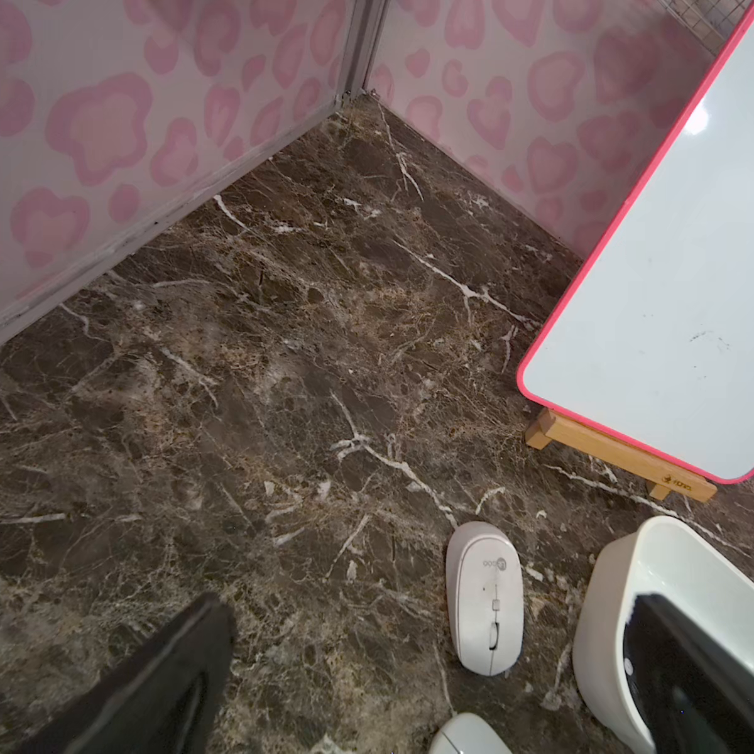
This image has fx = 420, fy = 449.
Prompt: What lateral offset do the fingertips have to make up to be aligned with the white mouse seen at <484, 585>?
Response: Close to 0.039 m right.

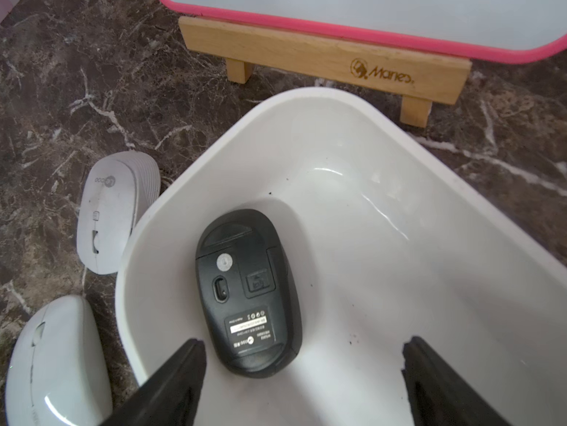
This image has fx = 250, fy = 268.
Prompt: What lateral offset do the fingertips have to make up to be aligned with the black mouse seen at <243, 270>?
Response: Close to 0.036 m left.

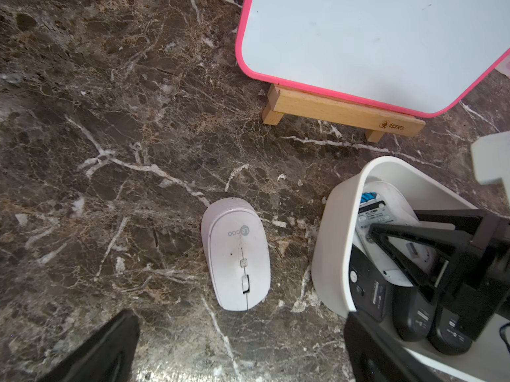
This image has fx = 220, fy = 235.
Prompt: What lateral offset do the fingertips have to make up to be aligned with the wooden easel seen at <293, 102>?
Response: Close to 0.049 m right.

